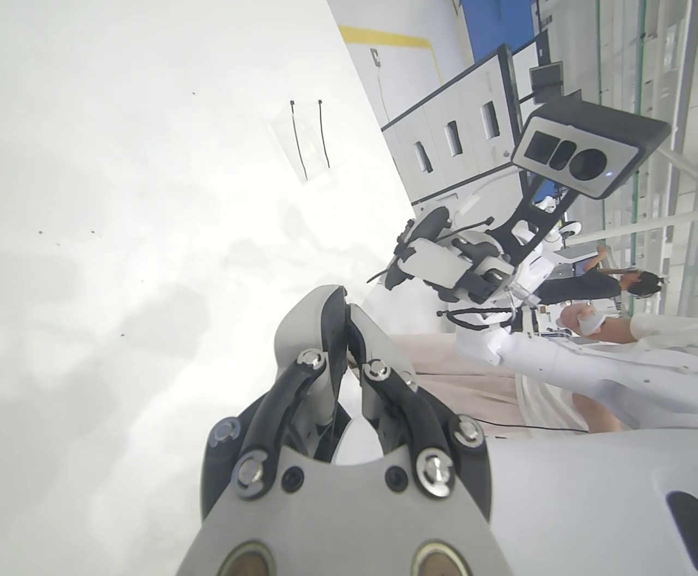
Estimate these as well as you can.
Q: Which has the larger depth value, the surface at (x=292, y=67) or the surface at (x=466, y=259)?
A: The surface at (x=292, y=67) is further.
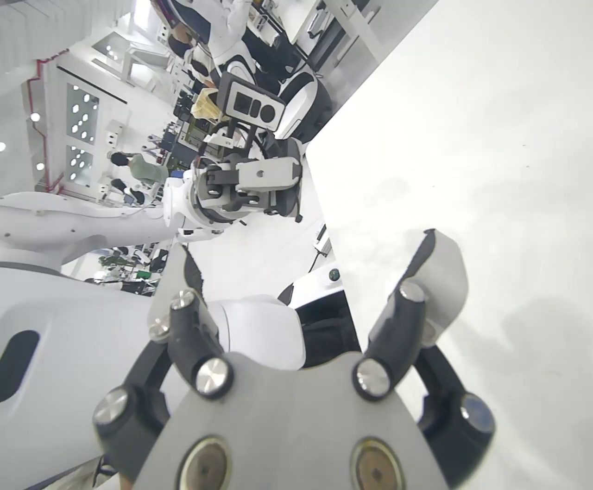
Q: Which has the larger depth value, the surface at (x=493, y=230) or the surface at (x=322, y=301)?
A: The surface at (x=322, y=301) is further.
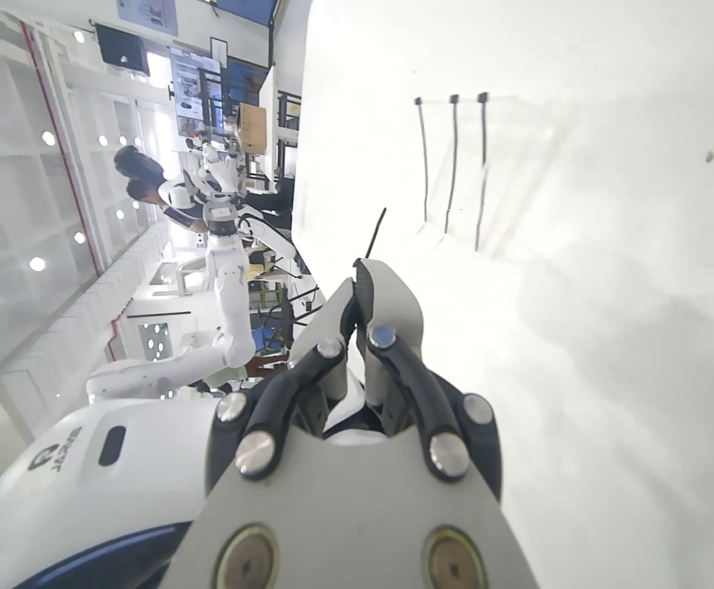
Q: Which has the larger depth value, the surface at (x=75, y=100) or the surface at (x=481, y=141)?
A: The surface at (x=75, y=100) is further.
